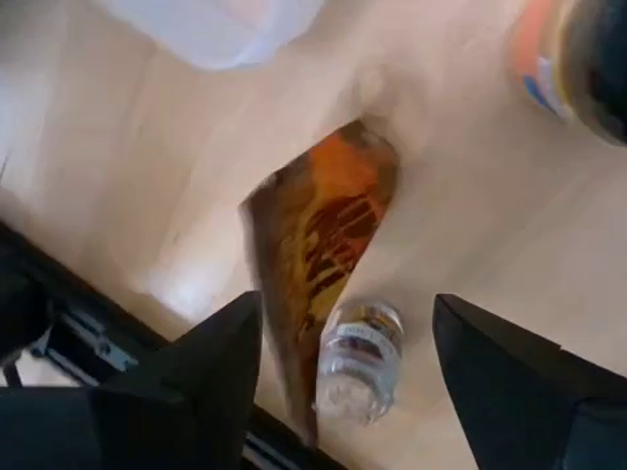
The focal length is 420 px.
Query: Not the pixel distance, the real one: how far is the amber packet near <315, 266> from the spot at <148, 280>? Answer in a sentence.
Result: The real-world distance between the amber packet near <315, 266> and the spot at <148, 280> is approximately 6.8 inches.
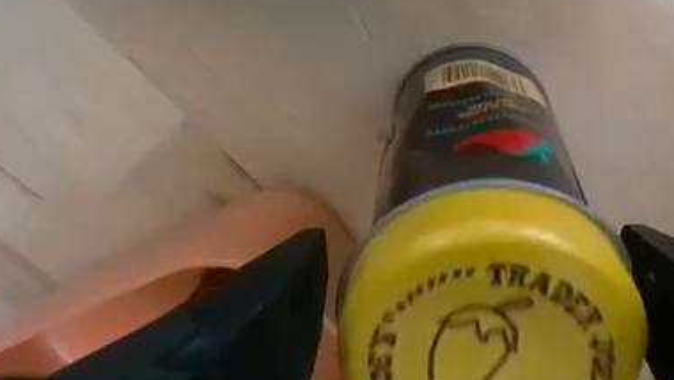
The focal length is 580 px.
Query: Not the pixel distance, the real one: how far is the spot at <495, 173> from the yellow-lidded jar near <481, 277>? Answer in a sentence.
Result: The real-world distance between the spot at <495, 173> and the yellow-lidded jar near <481, 277> is approximately 0.8 inches.
